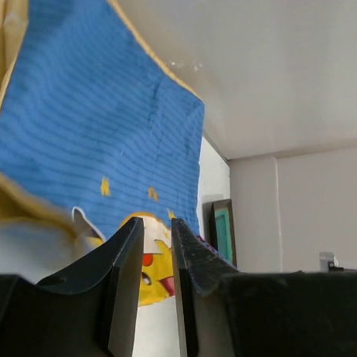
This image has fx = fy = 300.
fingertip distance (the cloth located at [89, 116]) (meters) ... 0.216
